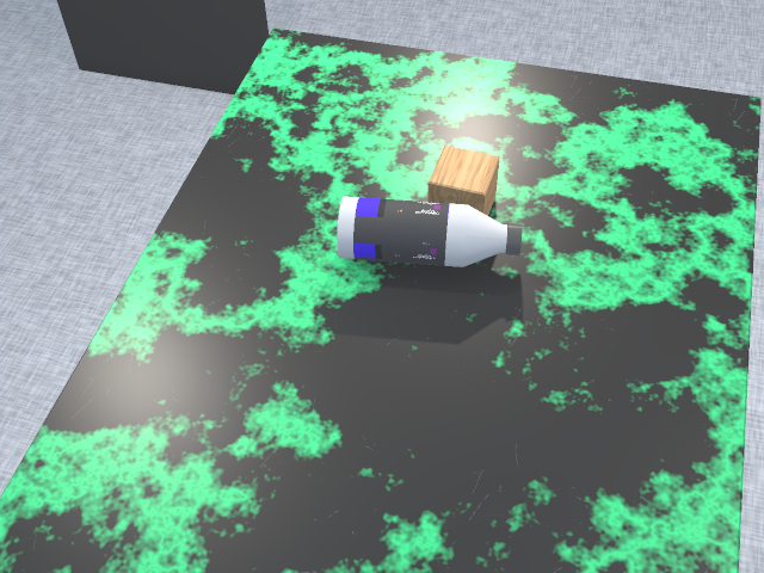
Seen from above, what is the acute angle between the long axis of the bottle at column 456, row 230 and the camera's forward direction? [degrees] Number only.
82
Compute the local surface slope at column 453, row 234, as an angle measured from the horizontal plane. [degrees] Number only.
42
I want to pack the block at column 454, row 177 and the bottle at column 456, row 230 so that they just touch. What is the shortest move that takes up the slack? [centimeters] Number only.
0.4
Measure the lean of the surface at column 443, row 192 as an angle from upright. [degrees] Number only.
1
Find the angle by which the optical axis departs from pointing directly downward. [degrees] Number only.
40
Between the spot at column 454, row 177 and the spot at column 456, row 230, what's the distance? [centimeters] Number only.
6.7
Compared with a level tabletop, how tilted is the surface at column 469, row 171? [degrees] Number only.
0
